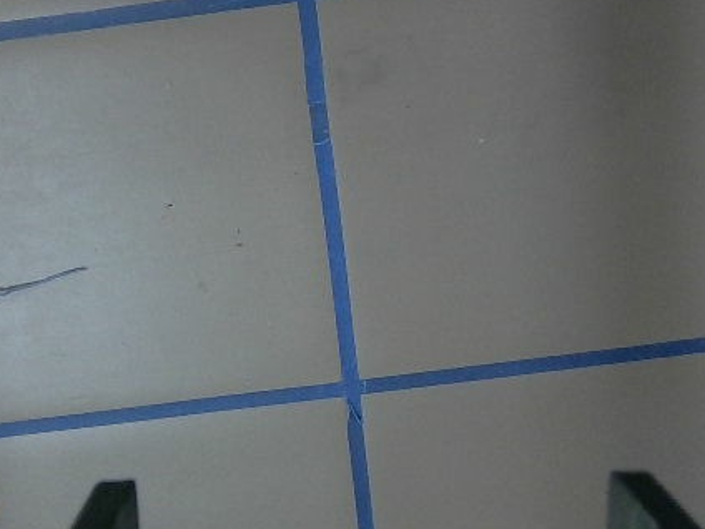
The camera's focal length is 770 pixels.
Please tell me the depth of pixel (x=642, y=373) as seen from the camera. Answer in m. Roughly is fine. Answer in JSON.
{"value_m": 0.50}

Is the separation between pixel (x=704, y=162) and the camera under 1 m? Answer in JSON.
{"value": true}

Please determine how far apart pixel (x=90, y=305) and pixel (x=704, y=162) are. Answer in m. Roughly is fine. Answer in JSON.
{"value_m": 0.37}

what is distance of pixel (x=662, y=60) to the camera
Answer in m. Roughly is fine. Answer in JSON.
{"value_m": 0.44}

